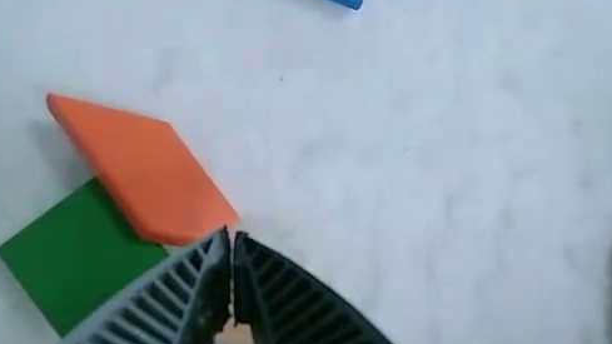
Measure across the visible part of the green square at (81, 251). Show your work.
Actual size: about 3.1 cm
Edges: (27, 293), (125, 219)
Size in pixels = sqrt((125 - 27)^2 + (293 - 219)^2) = 123 px
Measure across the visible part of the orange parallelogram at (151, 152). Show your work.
Actual size: about 2.5 cm
Edges: (105, 187), (178, 133)
Size in pixels = sqrt((178 - 105)^2 + (187 - 133)^2) = 91 px
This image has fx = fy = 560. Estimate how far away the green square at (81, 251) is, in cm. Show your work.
Distance = focal length * actual size / size in pixels = 560 * 3.1 / 123 = 14.1 cm
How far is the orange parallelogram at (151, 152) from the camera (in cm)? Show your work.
Distance = focal length * actual size / size in pixels = 560 * 2.5 / 91 = 15.4 cm
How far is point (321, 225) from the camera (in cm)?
16.8
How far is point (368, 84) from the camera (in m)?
0.176
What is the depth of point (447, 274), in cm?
16.9
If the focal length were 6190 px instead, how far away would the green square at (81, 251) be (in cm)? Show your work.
Distance = focal length * actual size / size in pixels = 6190 * 3.1 / 123 = 156.0 cm
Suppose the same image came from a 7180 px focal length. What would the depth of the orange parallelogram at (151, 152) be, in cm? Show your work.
Distance = focal length * actual size / size in pixels = 7180 * 2.5 / 91 = 197.3 cm
